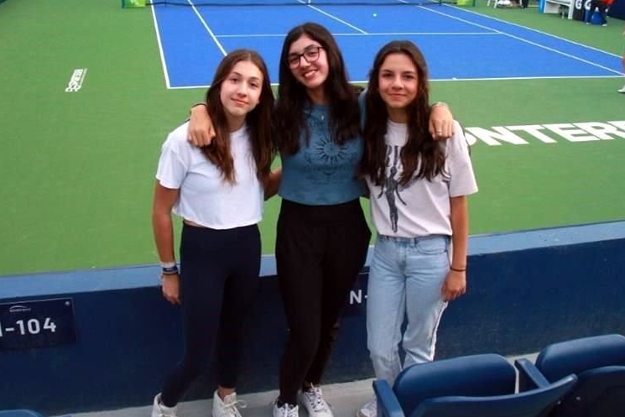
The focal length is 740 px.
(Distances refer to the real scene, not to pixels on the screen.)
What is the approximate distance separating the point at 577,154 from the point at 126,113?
6.32 meters

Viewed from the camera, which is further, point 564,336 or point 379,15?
point 379,15

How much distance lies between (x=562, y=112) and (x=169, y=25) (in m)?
11.5

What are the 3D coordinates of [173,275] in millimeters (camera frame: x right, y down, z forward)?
(-674, 324, 3574)

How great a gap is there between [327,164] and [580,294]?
2.21m

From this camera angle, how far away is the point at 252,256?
3479 millimetres

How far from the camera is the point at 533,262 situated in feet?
14.7

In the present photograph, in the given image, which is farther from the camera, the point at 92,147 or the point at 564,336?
the point at 92,147

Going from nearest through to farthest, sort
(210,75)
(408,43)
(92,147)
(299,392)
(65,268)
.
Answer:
(408,43) < (299,392) < (65,268) < (92,147) < (210,75)

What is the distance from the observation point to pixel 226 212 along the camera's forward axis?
3.35m

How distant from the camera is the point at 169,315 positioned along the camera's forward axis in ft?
13.1

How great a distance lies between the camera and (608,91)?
42.4 feet

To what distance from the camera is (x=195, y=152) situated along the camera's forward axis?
3.25 meters

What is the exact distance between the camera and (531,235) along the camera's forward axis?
15.2 feet

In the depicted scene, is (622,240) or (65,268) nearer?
(622,240)

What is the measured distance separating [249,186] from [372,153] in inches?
22.9

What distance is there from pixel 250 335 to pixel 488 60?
40.9ft

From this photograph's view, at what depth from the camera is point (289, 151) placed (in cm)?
335

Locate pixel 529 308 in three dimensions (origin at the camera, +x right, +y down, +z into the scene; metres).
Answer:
(1.35, 0.62, 4.62)

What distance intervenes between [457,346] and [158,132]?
6358mm

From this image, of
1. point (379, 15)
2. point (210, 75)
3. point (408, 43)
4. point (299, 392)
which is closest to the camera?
point (408, 43)

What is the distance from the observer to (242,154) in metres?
3.38

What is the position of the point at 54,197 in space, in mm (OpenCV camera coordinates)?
(-2686, -114, 7678)
